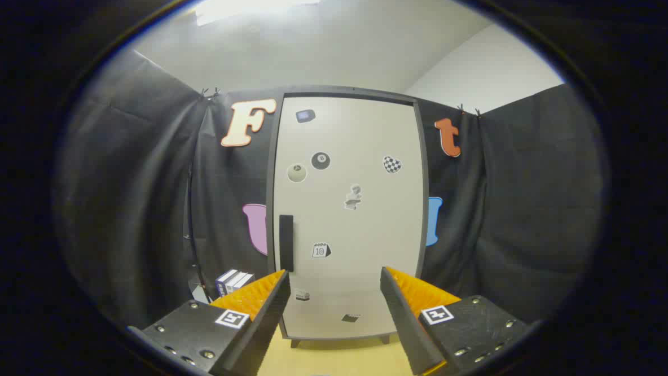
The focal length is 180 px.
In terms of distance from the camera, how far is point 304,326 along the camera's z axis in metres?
0.367

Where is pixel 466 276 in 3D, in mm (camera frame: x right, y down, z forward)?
(900, 668, 872)

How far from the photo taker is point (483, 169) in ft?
2.917

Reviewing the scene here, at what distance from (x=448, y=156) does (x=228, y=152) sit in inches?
46.55

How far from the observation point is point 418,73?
6.021ft

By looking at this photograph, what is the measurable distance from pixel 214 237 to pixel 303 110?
2.650ft

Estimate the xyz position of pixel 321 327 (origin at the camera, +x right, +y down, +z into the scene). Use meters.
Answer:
(-0.036, 0.443, 0.371)

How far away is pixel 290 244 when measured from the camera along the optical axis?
0.363 meters

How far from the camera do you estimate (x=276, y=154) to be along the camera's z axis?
39.3cm

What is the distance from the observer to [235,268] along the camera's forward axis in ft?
2.481

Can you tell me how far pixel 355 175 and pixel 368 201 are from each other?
0.230ft

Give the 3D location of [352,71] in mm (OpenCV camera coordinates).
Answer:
(226, -1739, 1935)

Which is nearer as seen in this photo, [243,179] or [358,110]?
[358,110]

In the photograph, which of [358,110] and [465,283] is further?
[465,283]

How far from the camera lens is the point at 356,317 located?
0.379 metres

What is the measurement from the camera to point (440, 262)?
0.866m

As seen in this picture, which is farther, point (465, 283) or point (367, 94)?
point (465, 283)

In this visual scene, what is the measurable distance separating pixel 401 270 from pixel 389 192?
223 mm

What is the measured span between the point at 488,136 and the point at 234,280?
1632 millimetres

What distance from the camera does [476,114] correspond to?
93.6 centimetres

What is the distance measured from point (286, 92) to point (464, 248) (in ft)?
4.093
